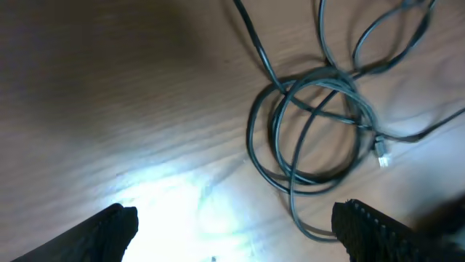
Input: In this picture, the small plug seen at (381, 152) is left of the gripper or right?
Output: I'd say right.
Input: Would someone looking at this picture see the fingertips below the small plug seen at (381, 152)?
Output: Yes.
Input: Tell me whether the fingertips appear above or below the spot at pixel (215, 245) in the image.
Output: The fingertips appear above the spot at pixel (215, 245) in the image.
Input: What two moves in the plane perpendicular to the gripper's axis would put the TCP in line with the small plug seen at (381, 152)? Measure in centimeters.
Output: You'd move 16.1 centimeters to the right and 6.0 centimeters down.
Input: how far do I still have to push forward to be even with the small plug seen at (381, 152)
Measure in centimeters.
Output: 14.8 centimeters or so.
